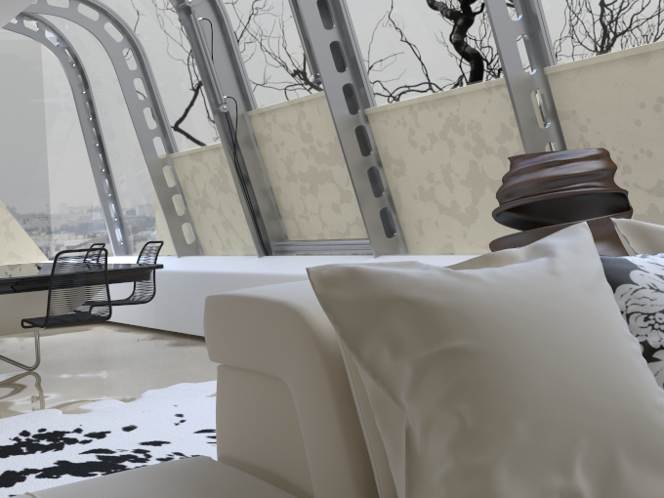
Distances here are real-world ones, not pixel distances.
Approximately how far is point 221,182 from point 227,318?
588cm

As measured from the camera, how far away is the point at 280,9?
20.6ft

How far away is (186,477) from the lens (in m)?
1.80

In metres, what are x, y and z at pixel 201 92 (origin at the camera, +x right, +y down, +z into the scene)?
(-1.16, -1.39, 7.59)

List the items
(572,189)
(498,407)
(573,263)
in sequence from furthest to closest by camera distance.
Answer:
1. (572,189)
2. (573,263)
3. (498,407)

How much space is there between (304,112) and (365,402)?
16.3 feet

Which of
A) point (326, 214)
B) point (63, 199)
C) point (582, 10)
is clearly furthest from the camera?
point (63, 199)

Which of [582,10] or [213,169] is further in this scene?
[213,169]

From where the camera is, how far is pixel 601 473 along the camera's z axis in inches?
54.6

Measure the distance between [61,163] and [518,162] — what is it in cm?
710

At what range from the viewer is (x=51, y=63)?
30.3ft

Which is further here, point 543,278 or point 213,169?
point 213,169

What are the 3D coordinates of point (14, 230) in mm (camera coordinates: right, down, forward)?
(-3572, -202, 9597)

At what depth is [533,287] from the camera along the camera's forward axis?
1.51m

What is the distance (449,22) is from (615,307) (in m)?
3.80

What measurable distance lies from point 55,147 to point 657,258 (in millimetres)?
8702

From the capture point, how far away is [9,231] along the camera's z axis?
9586 mm

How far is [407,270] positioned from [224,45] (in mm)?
5718

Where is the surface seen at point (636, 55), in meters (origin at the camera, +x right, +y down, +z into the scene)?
(1.46, -0.93, 4.17)

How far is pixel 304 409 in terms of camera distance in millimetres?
1734

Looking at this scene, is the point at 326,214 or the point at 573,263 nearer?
the point at 573,263

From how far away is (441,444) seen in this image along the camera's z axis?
1.38 meters

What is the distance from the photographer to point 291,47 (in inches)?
250
